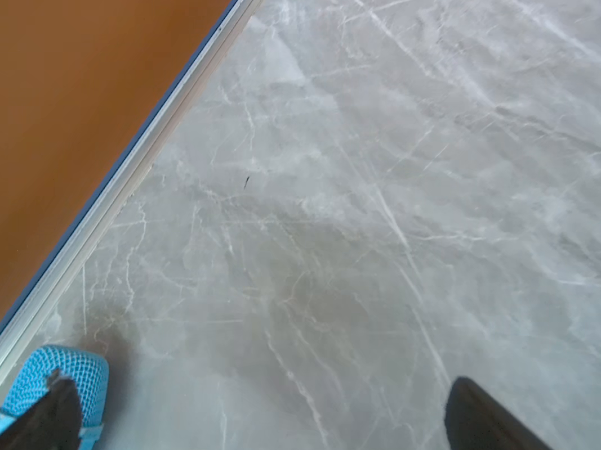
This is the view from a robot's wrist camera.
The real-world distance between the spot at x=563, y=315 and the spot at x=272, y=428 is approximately 15 centimetres.
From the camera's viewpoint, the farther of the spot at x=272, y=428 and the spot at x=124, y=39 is the spot at x=124, y=39.
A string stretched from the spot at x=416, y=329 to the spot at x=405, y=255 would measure 4 centimetres.
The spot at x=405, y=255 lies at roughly 22 centimetres from the camera.
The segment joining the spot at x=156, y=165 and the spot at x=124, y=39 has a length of 11 centimetres.
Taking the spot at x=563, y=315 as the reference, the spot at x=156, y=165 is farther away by 7 centimetres.
